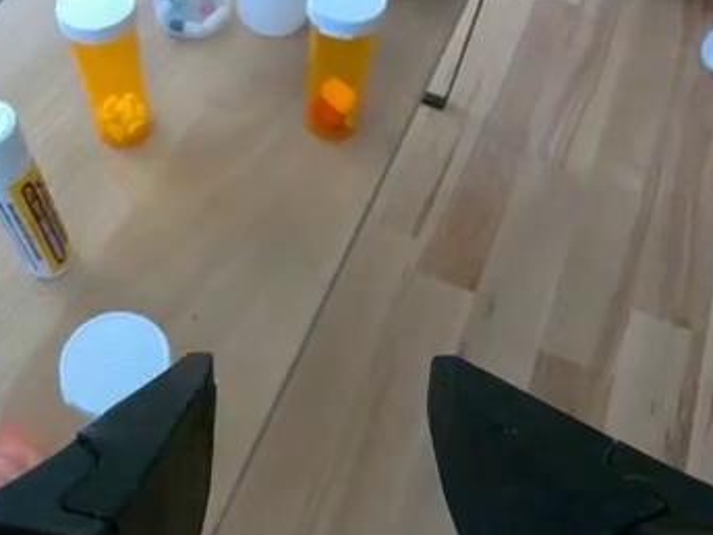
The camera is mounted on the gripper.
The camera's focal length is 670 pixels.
**Question:** Depth reading at the small orange bottle seen at (96, 3)? (Unit: cm)
**Answer:** The small orange bottle seen at (96, 3) has a depth from the camera of 22.2 cm.

**Question:** Using the camera on my hand, how far up or down is the small orange bottle seen at (96, 3) from where I point? (Unit: cm)
**Answer:** For the arm to point straight at the small orange bottle seen at (96, 3), its up/down shift in the gripper's own frame is 6.3 cm up.

**Question:** lateral offset of the small orange bottle seen at (96, 3) from the gripper fingers? (Unit: cm)
**Answer:** The left/right displacement of the small orange bottle seen at (96, 3) relative to the tool tip is 6.9 cm to the left.

